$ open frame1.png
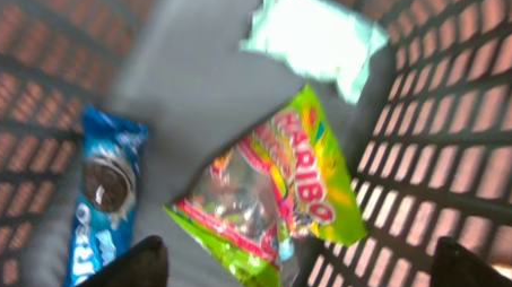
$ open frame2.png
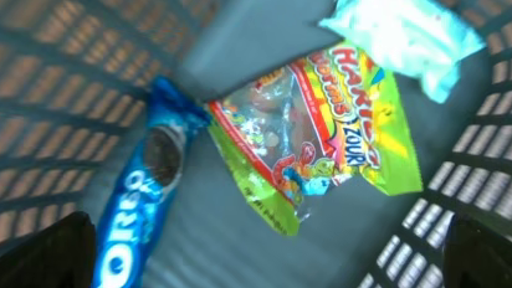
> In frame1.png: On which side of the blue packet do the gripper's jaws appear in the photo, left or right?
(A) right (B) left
(A) right
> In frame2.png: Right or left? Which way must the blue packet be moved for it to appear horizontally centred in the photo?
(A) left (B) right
(B) right
